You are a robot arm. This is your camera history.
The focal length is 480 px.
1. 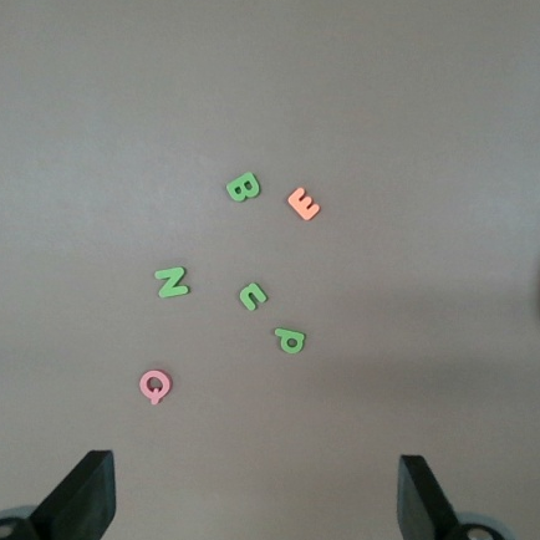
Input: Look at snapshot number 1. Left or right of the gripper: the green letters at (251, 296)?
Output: left
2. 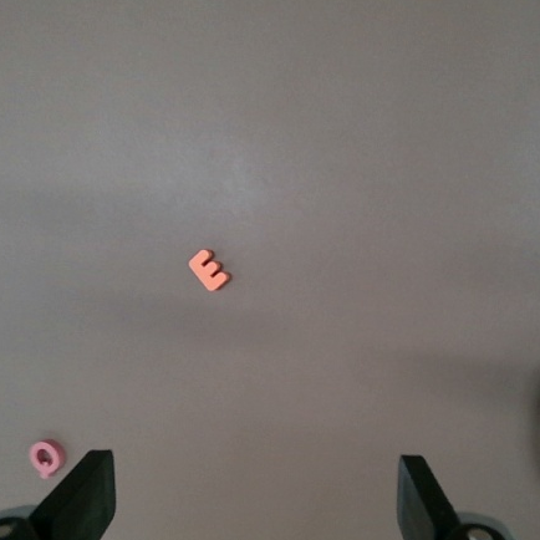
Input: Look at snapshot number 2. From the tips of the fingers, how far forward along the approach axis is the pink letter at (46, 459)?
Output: 29.7 centimeters
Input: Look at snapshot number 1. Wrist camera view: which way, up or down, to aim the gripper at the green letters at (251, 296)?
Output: up
